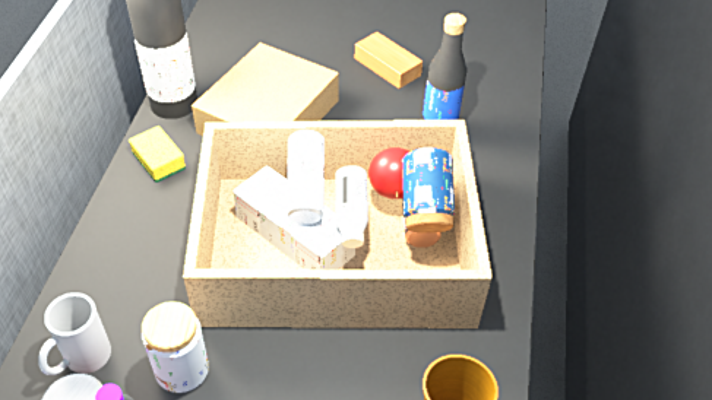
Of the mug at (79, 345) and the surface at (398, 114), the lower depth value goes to the mug at (79, 345).
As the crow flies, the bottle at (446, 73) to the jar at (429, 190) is 0.252 m.
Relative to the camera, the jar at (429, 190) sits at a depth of 1.076 m.
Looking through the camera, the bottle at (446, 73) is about 1.241 m away.
